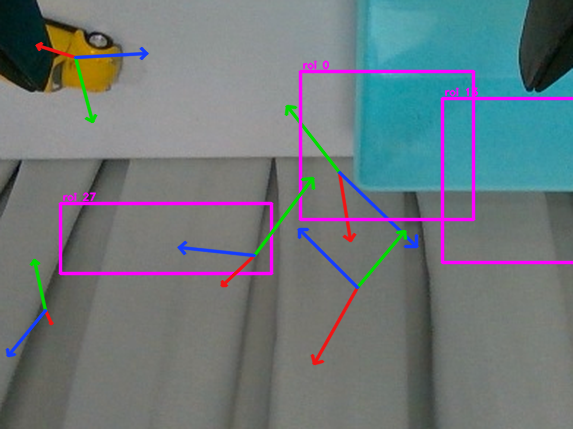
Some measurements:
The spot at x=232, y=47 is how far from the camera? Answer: Approximately 443 mm.
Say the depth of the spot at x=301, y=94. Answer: Close to 479 mm.
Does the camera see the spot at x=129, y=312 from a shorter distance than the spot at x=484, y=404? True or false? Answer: false
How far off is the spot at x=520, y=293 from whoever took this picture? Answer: Its depth is about 439 mm.
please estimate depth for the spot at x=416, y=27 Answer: Roughly 402 mm from the viewpoint.
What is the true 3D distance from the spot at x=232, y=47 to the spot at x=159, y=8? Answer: 58 mm
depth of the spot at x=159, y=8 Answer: 419 mm.
